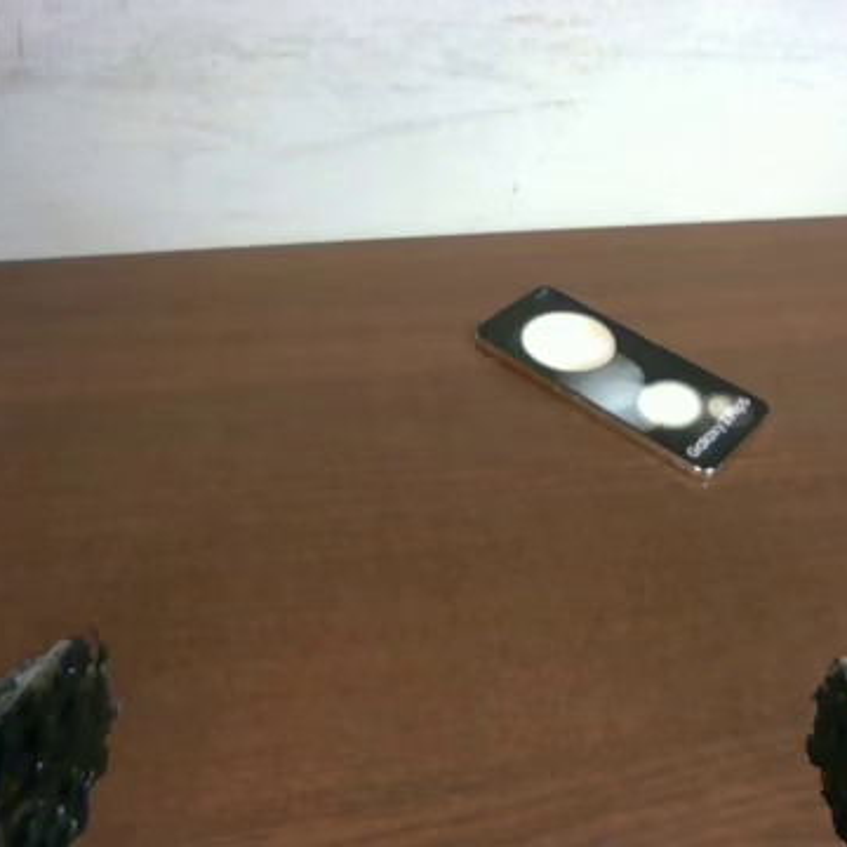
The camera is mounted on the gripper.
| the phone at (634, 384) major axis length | 6 inches |
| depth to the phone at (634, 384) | 17 inches |
